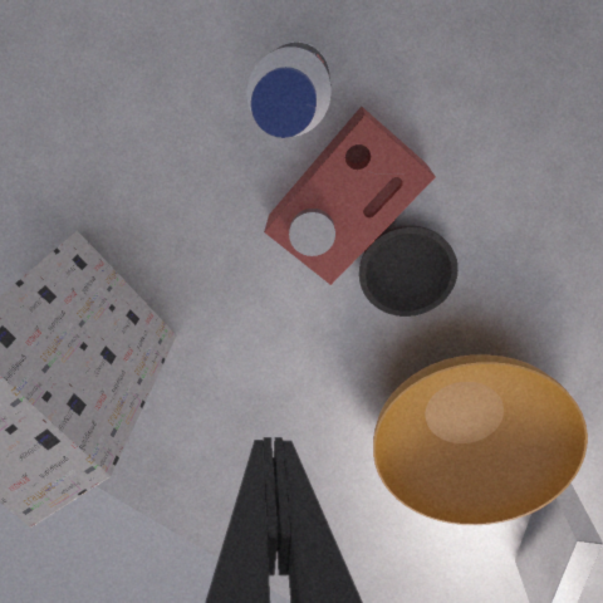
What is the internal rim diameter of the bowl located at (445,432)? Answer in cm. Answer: Roughly 15.2 cm
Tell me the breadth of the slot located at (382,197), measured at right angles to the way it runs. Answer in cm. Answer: Roughly 0.8 cm
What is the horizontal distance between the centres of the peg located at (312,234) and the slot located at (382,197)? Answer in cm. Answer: Roughly 5.0 cm
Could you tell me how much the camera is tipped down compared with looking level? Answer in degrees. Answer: Roughly 64 degrees
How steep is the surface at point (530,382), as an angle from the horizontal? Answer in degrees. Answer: Roughly 38 degrees
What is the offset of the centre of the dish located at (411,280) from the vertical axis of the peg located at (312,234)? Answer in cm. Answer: Roughly 8.0 cm
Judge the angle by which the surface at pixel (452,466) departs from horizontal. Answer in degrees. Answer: Roughly 30 degrees
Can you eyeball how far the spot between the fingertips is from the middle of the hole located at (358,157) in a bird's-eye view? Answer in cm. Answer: Roughly 4.2 cm
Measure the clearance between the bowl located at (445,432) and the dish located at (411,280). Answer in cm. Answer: Roughly 3.7 cm
